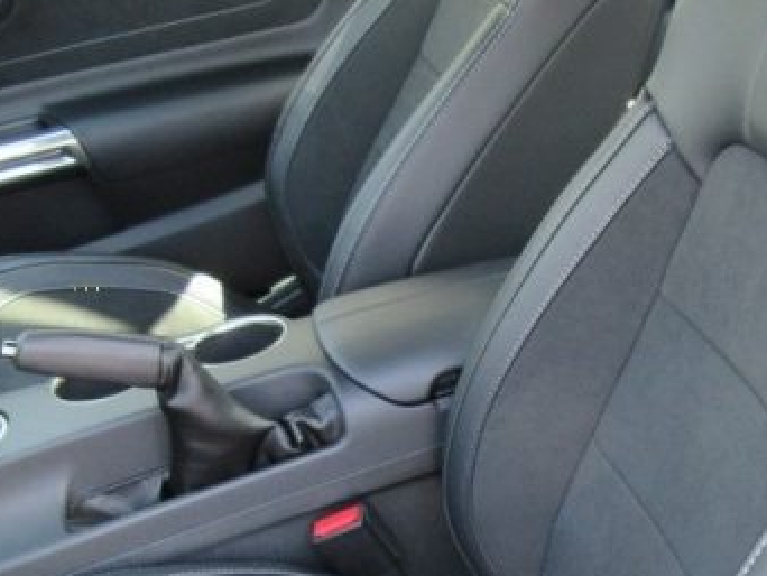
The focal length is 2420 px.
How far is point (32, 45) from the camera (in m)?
2.659
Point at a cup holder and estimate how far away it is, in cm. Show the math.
Pixel: (200, 348)
Opposite edges: (57, 397), (283, 326)
Apparent span = sqrt((283 - 57)^2 + (397 - 326)^2) = 237 px
Physical span: about 20.3 cm
Distance from the camera = focal length * physical span / apparent span = 2420 * 20.3 / 237 = 207.3 cm
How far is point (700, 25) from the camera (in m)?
1.646
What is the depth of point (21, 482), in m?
1.887
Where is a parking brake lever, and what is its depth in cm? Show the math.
Pixel: (173, 382)
Opposite edges: (28, 330), (261, 460)
Apparent span = sqrt((261 - 28)^2 + (460 - 330)^2) = 267 px
Physical span: about 20.8 cm
Distance from the camera = focal length * physical span / apparent span = 2420 * 20.8 / 267 = 188.5 cm
